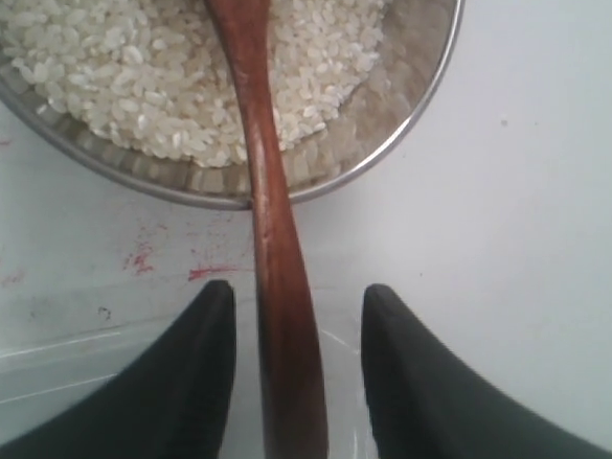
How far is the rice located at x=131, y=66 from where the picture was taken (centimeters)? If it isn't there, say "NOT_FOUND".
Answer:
about 13.8 cm
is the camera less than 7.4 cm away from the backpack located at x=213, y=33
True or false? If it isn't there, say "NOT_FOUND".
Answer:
NOT_FOUND
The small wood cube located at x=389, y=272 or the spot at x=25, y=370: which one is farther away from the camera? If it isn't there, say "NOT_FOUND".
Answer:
NOT_FOUND
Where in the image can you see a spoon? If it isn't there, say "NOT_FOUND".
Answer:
x=271, y=224
